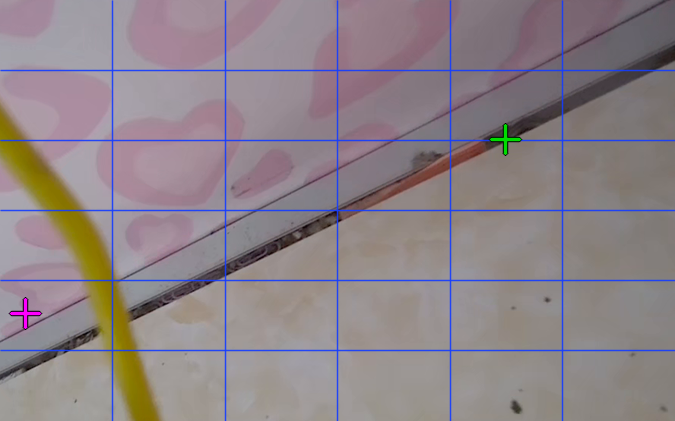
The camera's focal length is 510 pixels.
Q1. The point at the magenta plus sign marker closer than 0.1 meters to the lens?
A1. No.

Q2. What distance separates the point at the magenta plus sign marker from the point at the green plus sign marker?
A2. 0.297 meters.

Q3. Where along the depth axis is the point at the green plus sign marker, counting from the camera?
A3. 0.289 meters.

